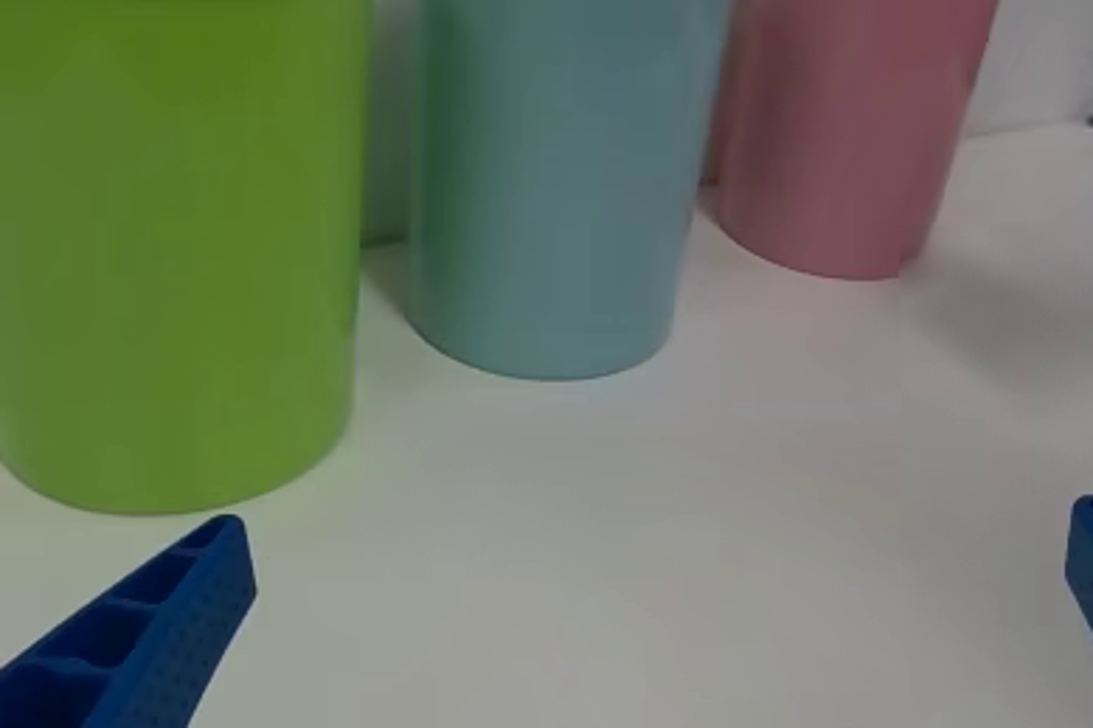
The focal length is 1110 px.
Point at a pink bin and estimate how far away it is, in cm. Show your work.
Position in the image: (858, 63)
Edge pixels: (742, 52), (961, 115)
Span in the image = √((961 - 742)² + (115 - 52)²) = 228 px
Real span ≈ 13.7 cm
Distance from the camera = focal length × real span / span in the image = 1110 × 13.7 / 228 = 66.7 cm
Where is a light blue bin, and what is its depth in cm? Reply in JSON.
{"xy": [563, 88], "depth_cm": 46.6}
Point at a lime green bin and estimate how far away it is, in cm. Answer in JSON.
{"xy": [184, 125], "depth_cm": 35.8}
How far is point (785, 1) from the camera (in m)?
0.65
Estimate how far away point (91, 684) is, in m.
0.12
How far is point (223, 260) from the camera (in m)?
0.39
